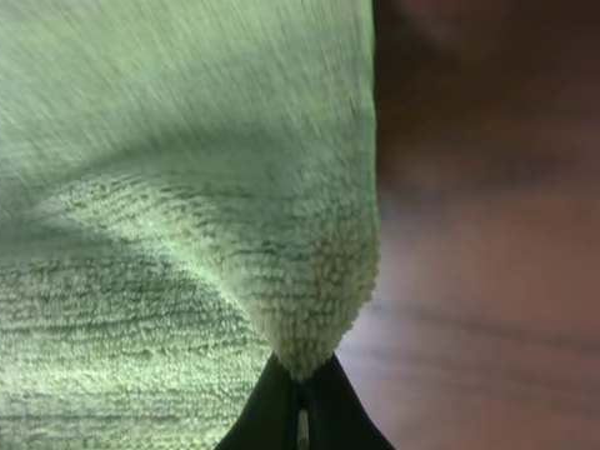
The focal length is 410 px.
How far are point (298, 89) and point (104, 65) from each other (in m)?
0.07

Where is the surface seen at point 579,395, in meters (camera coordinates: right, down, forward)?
(0.104, 0.063, 0.150)

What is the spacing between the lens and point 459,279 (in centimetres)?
14.4

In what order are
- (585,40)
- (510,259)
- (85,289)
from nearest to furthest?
(585,40) → (510,259) → (85,289)

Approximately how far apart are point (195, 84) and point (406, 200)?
0.268 feet

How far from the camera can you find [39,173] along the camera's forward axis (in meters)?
0.16

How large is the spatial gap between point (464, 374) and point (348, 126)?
107 mm

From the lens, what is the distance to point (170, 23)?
13.1 centimetres

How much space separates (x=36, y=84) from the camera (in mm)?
151

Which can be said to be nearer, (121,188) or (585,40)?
(585,40)

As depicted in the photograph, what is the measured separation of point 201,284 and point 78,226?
0.06 m

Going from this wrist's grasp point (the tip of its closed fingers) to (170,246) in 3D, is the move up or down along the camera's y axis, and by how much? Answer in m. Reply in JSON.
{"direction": "up", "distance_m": 0.027}

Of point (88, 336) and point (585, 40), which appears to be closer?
point (585, 40)

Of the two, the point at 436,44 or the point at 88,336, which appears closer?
the point at 436,44

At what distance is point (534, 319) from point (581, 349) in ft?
0.07

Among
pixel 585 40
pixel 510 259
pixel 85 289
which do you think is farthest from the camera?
pixel 85 289

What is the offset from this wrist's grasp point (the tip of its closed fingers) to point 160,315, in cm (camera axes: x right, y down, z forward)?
(-5.0, -0.1, 5.3)

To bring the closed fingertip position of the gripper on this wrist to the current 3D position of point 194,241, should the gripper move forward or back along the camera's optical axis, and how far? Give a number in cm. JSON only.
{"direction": "forward", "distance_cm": 3.9}

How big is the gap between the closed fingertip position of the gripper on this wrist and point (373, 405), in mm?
97

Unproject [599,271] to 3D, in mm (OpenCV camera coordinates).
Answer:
(98, 15, 131)

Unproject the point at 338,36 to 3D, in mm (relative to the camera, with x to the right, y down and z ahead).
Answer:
(11, -57, 122)

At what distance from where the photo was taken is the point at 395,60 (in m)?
0.12

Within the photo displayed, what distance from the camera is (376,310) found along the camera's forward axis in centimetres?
15.8

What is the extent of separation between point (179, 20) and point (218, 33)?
1.4cm

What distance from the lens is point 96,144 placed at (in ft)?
0.50

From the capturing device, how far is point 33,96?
15.3 cm

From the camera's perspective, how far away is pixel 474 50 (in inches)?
4.61
